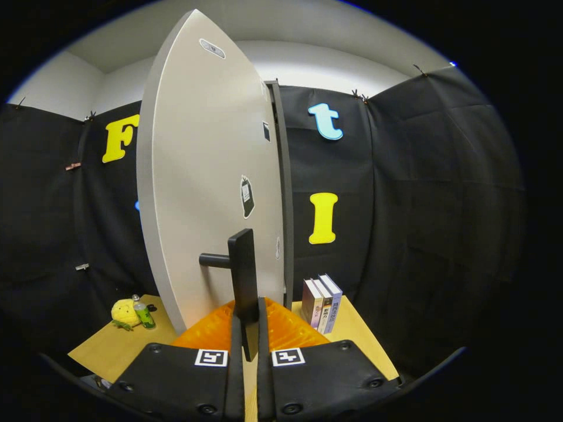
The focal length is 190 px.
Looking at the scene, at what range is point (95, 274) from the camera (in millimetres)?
659

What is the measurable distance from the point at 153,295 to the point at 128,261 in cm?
26.4

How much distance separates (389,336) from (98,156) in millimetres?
2092

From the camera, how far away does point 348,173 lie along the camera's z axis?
0.988 metres

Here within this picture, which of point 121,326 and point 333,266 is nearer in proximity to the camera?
point 121,326

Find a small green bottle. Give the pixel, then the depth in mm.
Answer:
(143, 315), 490 mm

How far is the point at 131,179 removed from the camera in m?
0.725

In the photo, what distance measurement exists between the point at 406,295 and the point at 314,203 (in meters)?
0.785

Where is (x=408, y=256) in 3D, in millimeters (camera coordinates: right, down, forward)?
(679, 257, 824)

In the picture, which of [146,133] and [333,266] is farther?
[333,266]

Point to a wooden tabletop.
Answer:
(118, 349)

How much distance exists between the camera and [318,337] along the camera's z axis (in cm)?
7.9

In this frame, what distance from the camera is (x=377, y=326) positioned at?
908mm

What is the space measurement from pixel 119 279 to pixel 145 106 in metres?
1.174

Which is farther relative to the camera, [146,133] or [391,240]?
[391,240]

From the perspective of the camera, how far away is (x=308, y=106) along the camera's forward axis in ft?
2.987

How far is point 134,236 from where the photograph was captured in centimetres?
74.8

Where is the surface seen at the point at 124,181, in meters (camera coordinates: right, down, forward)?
(-0.777, -0.182, 0.716)

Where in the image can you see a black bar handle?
(242, 263)

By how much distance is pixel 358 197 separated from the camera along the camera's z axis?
1012 millimetres
